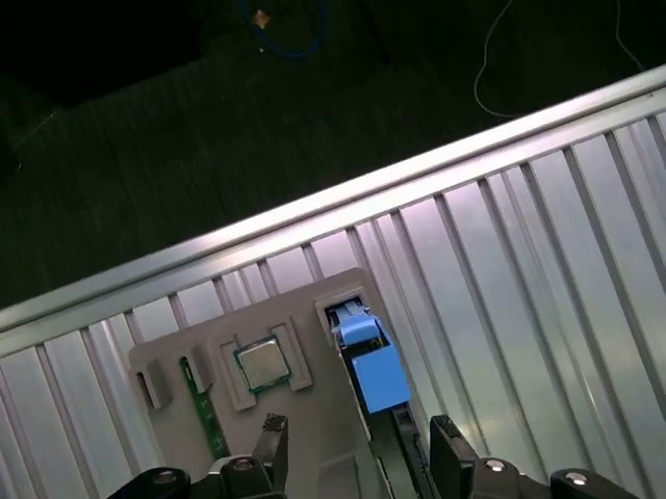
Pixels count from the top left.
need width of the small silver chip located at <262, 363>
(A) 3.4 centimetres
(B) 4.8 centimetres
A
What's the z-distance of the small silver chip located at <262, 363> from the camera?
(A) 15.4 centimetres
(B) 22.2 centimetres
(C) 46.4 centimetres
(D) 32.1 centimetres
D
